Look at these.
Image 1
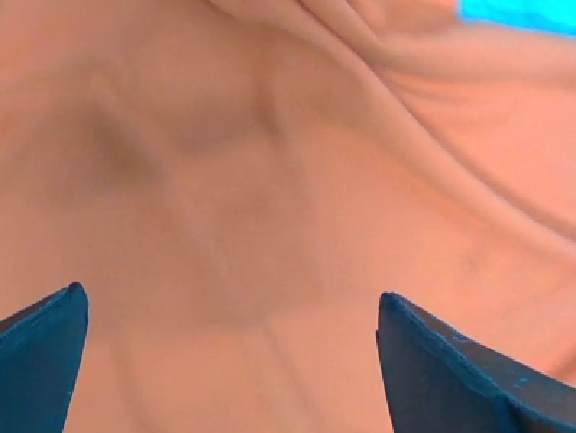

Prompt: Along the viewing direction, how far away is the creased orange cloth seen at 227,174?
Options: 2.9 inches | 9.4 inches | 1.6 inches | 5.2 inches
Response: 9.4 inches

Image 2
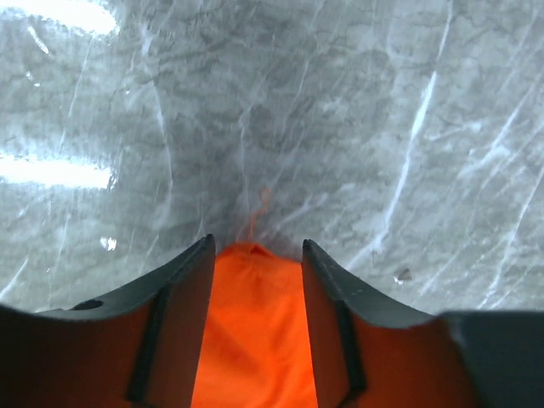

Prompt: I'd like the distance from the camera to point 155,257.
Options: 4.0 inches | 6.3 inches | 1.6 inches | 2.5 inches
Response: 6.3 inches

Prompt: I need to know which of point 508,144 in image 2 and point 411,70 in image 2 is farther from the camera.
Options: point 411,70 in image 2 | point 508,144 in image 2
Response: point 508,144 in image 2

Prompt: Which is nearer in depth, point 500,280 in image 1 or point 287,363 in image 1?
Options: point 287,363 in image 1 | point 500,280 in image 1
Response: point 287,363 in image 1

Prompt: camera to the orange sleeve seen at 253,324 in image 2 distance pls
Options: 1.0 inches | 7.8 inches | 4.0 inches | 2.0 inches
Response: 7.8 inches

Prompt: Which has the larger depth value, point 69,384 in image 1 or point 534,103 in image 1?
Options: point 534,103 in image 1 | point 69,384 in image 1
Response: point 534,103 in image 1

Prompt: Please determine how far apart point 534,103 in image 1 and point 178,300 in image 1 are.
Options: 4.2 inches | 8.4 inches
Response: 8.4 inches

